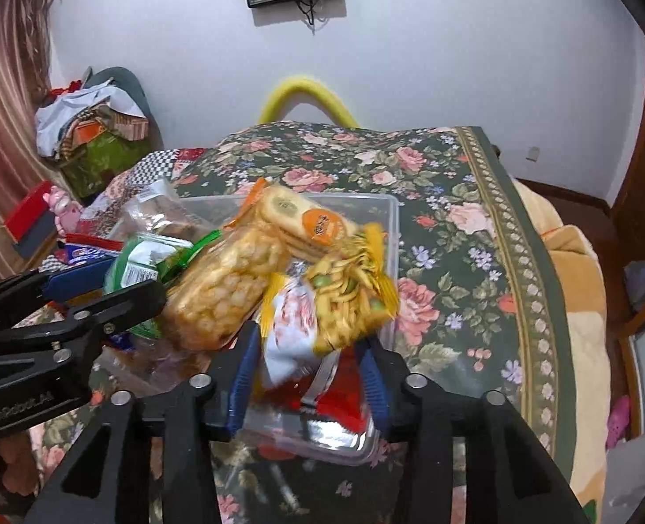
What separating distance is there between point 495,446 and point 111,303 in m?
0.14

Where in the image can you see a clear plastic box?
(391, 236)

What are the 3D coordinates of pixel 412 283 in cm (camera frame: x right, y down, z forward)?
(7.4, 1.7, 21.6)

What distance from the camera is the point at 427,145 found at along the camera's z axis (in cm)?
39.2

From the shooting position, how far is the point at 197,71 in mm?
1025

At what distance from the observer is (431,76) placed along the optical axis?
3.126 ft

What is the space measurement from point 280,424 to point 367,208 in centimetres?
15.2

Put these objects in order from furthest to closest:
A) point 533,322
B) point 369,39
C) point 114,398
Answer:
point 369,39 > point 533,322 > point 114,398

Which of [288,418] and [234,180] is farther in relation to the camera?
[234,180]

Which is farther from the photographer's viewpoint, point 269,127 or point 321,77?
point 321,77

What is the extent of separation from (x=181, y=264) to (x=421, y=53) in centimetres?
128.4

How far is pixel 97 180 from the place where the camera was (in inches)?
40.77

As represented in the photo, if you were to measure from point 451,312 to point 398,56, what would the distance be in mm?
1206

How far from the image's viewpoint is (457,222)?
26.3cm

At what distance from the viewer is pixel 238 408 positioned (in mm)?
71

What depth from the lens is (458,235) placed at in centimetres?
25.0

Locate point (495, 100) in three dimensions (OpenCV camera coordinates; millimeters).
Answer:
(853, -776, 952)

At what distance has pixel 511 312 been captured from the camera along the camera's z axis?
0.586 ft
